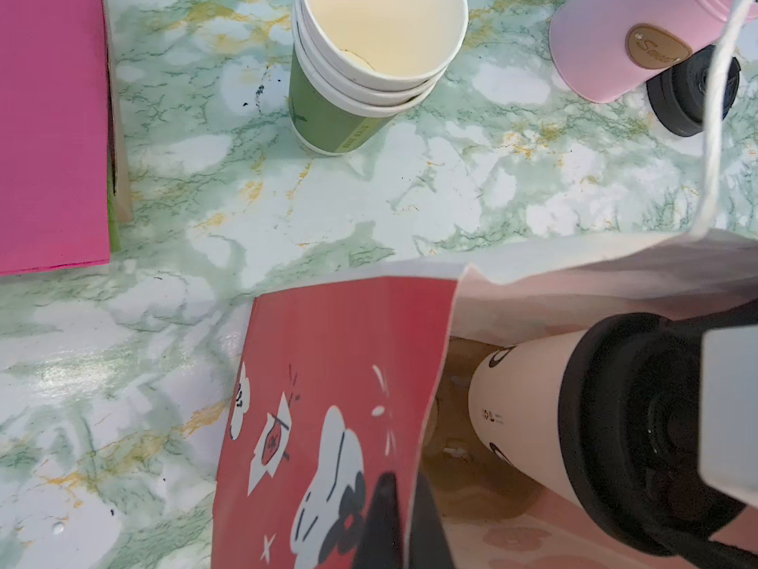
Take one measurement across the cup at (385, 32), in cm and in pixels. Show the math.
Real span ≈ 8.9 cm
Edges: (292, 27), (463, 37)
Span in the image = √((463 - 292)² + (37 - 27)²) = 171 px
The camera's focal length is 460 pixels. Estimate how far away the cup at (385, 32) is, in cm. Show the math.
Distance from the camera = focal length × real span / span in the image = 460 × 8.9 / 171 = 23.9 cm
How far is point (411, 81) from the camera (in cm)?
23.5
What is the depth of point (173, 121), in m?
0.32
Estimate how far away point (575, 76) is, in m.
0.46
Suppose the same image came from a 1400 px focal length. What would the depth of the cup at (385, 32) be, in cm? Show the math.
Distance from the camera = focal length × real span / span in the image = 1400 × 8.9 / 171 = 72.9 cm
